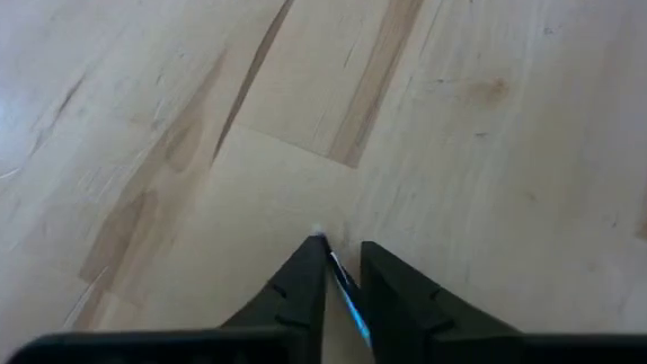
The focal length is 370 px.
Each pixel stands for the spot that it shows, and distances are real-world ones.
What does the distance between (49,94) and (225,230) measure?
7.1 centimetres

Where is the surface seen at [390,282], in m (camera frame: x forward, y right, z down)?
(0.078, 0.014, 0.021)

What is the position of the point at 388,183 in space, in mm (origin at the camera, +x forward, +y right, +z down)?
(103, 18, 0)

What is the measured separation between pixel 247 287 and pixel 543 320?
0.079 meters

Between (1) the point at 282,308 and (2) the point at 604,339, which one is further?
(1) the point at 282,308

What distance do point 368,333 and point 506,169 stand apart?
0.196 feet

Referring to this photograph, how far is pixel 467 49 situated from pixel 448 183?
0.044m

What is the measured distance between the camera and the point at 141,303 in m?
0.097

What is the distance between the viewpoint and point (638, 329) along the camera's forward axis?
0.097m

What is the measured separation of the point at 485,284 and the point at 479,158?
3.5cm

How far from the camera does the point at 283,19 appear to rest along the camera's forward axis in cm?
11.6

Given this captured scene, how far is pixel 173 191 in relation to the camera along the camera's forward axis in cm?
10.4

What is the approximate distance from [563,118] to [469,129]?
0.092 feet

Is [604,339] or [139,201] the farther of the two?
[139,201]

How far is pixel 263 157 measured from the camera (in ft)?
0.344

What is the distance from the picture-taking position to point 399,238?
100 mm

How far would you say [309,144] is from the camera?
106 mm

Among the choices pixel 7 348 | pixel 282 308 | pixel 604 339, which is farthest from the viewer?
pixel 7 348

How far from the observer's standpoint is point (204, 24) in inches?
4.55

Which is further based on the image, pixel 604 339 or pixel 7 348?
pixel 7 348

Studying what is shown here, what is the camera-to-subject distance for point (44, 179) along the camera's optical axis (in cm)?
10.4

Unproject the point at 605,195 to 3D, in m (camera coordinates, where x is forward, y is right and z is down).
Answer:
(0.103, 0.079, 0.004)

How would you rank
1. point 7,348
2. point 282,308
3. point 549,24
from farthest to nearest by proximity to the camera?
point 549,24, point 7,348, point 282,308
